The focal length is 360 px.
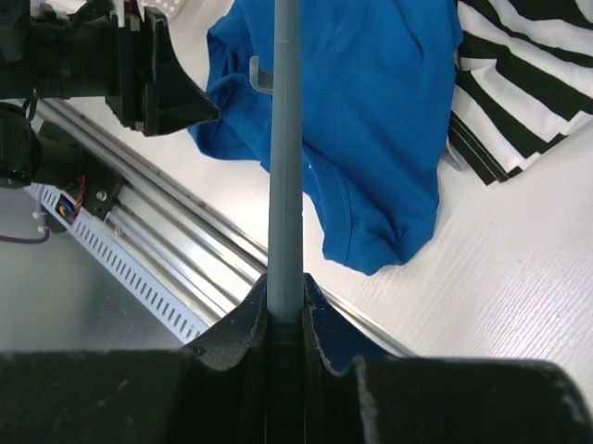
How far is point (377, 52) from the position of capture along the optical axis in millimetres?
284

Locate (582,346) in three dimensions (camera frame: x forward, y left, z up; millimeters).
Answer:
(278, -221, -94)

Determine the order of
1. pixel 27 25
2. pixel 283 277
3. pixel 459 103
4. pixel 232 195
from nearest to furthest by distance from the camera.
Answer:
1. pixel 283 277
2. pixel 27 25
3. pixel 459 103
4. pixel 232 195

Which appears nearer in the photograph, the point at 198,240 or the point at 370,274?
the point at 370,274

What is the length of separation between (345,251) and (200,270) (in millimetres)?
195

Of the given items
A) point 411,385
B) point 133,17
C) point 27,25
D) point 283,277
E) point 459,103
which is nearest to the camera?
point 411,385

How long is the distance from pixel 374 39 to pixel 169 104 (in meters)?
0.182

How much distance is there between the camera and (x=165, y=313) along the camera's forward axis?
17.56 inches

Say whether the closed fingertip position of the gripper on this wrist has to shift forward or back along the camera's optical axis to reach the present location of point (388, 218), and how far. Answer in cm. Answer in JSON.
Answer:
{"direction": "forward", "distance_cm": 17.5}

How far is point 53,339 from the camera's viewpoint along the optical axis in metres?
0.533

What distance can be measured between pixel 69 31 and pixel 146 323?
33.4 centimetres

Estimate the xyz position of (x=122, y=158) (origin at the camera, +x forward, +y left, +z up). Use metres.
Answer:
(0.490, 0.236, 0.091)

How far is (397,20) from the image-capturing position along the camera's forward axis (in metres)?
0.274

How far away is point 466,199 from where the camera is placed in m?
0.315

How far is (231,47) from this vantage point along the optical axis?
39.2cm

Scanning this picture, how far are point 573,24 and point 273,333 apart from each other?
0.254 m

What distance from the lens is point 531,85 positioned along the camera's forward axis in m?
0.261

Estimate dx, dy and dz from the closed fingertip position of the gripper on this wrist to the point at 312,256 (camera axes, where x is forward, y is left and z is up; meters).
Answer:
(0.224, -0.020, -0.012)

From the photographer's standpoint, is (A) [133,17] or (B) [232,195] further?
(B) [232,195]

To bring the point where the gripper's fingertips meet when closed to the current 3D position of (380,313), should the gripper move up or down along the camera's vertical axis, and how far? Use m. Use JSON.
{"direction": "down", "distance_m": 0.063}

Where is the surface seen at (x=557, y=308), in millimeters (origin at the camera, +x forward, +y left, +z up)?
(285, -208, -66)

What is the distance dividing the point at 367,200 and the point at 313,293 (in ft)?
0.724

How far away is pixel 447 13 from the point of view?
263 mm

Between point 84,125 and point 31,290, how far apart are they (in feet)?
0.892

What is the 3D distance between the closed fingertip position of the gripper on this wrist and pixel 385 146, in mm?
196

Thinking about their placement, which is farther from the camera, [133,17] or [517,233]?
[517,233]

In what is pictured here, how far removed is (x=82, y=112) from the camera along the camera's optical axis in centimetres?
53.2
